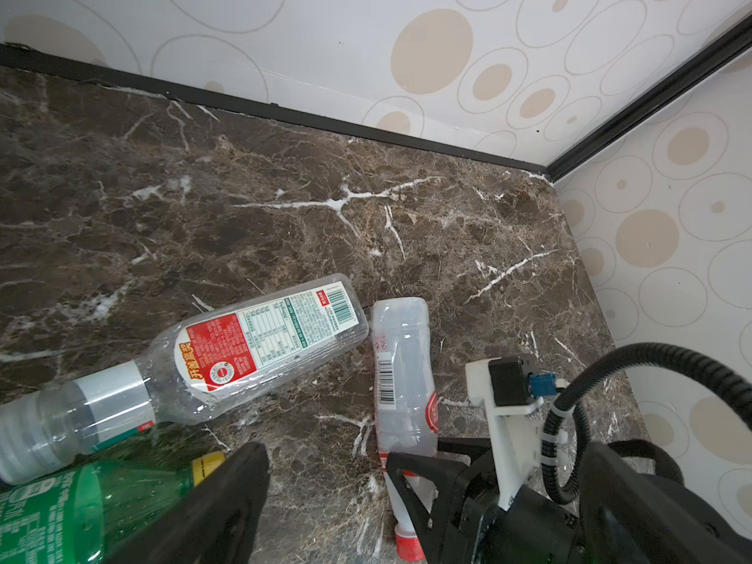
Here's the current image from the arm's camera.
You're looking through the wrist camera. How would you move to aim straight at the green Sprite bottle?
You'd go 16.7cm to the left and 7.1cm down.

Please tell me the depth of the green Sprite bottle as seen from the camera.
Roughly 14.7cm from the viewpoint.

